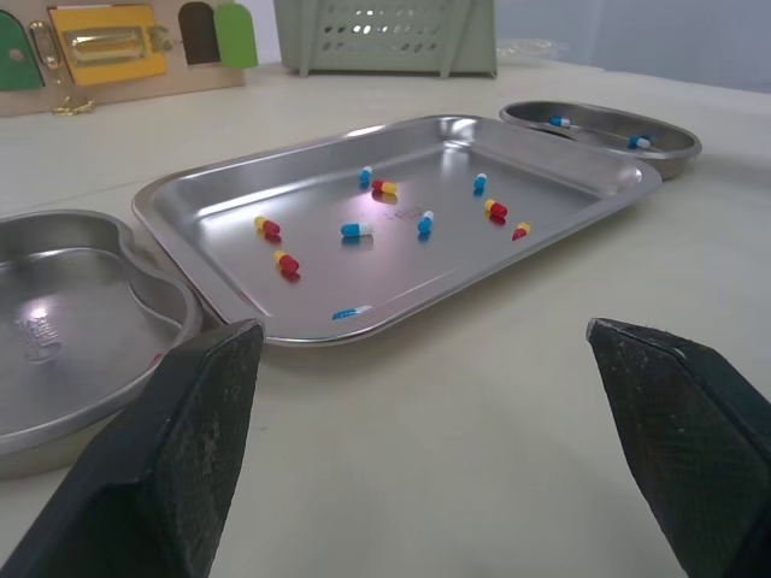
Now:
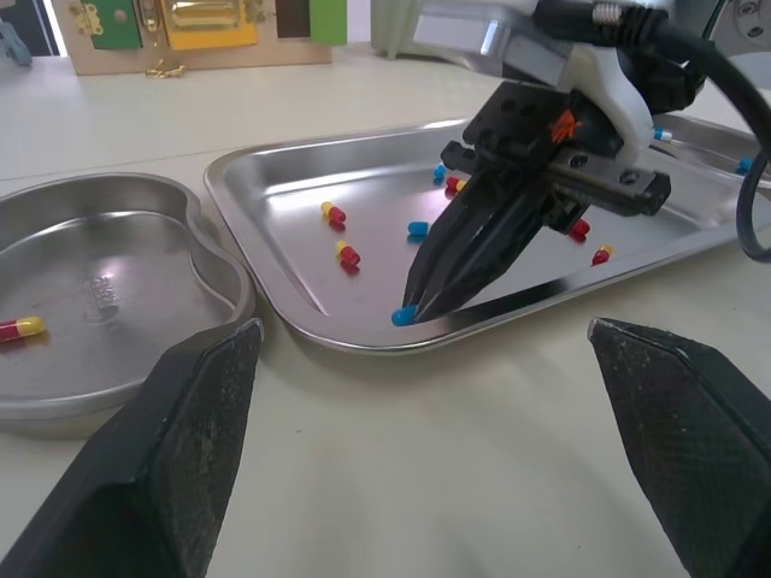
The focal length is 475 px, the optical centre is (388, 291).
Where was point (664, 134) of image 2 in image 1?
[563, 121]
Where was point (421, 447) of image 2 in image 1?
[378, 423]
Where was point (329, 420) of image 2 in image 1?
[289, 414]
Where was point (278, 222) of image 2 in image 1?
[214, 241]
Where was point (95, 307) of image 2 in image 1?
[36, 346]
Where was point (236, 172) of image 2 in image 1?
[165, 199]
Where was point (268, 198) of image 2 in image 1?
[200, 219]
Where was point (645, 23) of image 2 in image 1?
moved
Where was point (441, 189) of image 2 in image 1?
[368, 192]
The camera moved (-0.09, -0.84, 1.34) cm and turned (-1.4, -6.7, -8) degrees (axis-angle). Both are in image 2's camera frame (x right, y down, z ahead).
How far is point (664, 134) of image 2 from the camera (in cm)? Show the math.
Same point in image 1: (563, 121)
Lens distortion: small
Corrected for the turn = (563, 121) rotated by (1.4, 6.7, 8) degrees = (656, 130)
Disparity in x = 656 - 664 = -8 px, too small to triangulate
Estimated depth ~ 44.1 cm
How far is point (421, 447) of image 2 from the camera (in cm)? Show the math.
Same point in image 1: (378, 423)
Lens distortion: small
Corrected for the turn = (378, 423) rotated by (1.4, 6.7, 8) degrees = (416, 412)
Disparity in y = 412 - 447 = -35 px
Pixels from centre = 412 - 291 = 121 px
Depth = (focal length * move down - pixels from centre * move ahead) / disparity = (475 * (-0.84) - 121 * 1.34) / (-35) = (-399 - 162.14) / (-35) = -561.14 / (-35) = 16.0 cm
